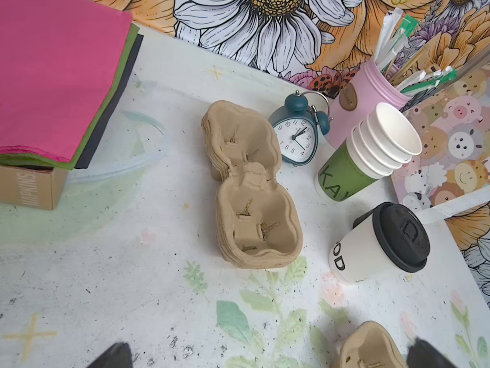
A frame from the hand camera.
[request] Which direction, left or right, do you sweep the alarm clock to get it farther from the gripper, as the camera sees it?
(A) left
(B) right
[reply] (B)
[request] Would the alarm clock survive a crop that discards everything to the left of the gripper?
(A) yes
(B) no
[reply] (A)
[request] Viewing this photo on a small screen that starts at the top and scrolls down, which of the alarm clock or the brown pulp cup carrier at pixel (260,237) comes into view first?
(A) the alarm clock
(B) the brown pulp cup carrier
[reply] (A)
